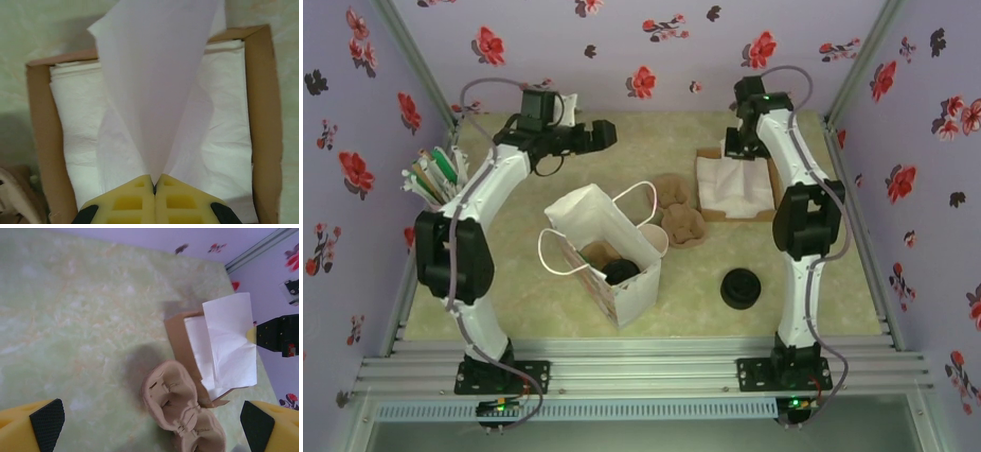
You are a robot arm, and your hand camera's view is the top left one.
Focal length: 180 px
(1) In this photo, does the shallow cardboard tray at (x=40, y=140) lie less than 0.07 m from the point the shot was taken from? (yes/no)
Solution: No
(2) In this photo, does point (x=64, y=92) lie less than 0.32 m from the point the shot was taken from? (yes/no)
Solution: Yes
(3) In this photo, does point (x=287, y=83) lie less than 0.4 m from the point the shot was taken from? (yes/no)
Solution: Yes
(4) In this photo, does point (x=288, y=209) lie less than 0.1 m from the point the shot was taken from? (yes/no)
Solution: No
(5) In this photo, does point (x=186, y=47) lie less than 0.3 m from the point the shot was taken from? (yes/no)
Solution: Yes
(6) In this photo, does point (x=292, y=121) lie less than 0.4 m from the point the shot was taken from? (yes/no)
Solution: Yes
